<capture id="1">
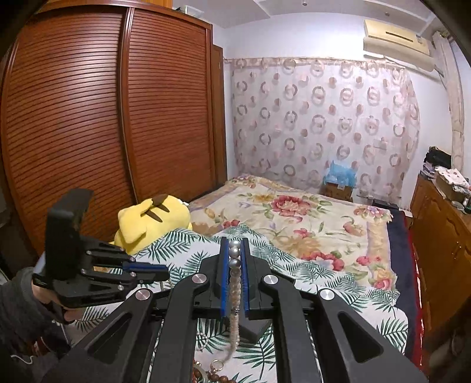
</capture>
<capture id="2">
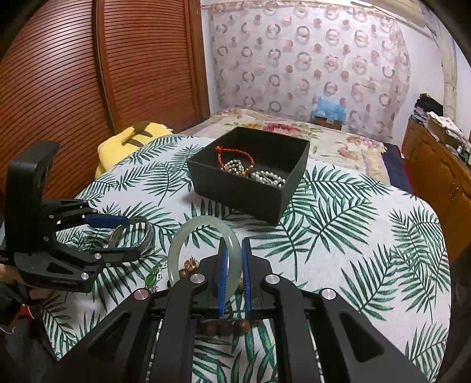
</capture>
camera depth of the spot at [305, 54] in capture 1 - 1.42 m
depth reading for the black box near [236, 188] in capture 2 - 0.20 m
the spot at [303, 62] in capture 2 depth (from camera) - 1.40 m
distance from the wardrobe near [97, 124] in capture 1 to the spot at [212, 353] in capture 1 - 0.98 m
